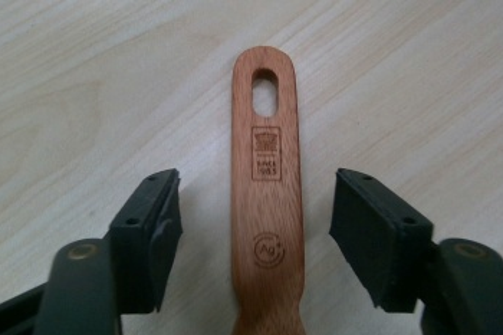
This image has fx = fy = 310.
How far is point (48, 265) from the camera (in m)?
0.11
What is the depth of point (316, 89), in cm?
12.8
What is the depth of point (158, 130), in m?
0.12
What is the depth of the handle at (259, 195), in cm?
10.8
